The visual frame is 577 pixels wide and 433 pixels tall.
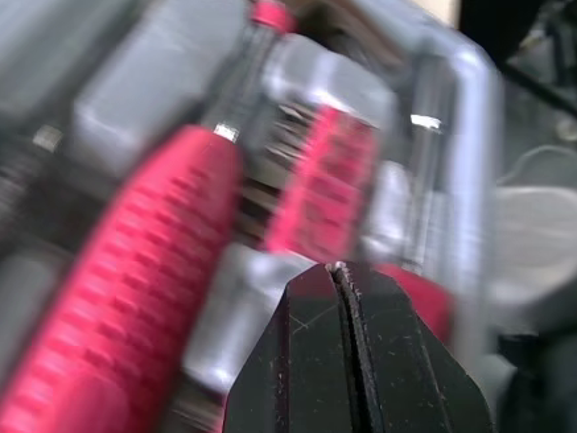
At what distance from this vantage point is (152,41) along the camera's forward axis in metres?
0.124

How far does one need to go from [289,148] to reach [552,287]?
0.781 feet

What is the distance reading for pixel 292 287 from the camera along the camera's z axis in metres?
0.082

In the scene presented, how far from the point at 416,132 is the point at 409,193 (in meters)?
0.024

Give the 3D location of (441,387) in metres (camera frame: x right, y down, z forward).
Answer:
(0.019, 0.021, 0.062)

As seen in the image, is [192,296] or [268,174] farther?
[268,174]

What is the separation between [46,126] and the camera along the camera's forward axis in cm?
10.5

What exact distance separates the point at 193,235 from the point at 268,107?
0.049 metres

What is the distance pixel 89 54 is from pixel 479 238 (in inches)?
4.22

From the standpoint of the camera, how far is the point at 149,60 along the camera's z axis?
12.0cm

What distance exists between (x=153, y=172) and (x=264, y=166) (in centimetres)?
3.1

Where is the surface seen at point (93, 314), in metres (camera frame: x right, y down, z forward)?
(-0.033, 0.016, 0.086)

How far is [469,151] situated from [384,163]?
0.034 meters

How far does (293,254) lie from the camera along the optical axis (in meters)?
0.112

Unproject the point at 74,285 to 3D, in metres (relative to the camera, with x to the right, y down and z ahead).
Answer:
(-0.037, 0.012, 0.090)

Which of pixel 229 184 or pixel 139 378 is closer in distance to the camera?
pixel 139 378

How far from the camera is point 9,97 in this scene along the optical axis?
0.100m

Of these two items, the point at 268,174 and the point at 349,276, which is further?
the point at 268,174

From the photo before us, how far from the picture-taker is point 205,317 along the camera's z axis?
3.92 inches

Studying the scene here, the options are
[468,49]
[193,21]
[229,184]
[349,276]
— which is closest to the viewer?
[349,276]

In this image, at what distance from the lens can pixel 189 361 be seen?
9.3 centimetres

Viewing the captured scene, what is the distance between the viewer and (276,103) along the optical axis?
0.137 m

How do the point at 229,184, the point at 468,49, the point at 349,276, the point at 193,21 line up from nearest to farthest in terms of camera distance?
the point at 349,276 < the point at 229,184 < the point at 193,21 < the point at 468,49
